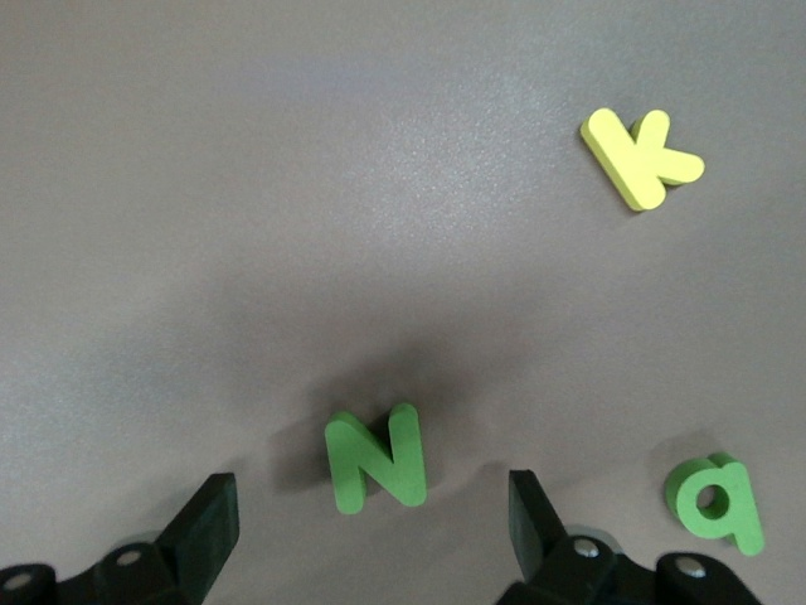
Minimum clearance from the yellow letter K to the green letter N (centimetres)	8.9 cm
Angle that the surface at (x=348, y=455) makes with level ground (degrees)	3°
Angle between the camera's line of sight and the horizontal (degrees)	84°
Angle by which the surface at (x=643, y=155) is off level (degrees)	1°
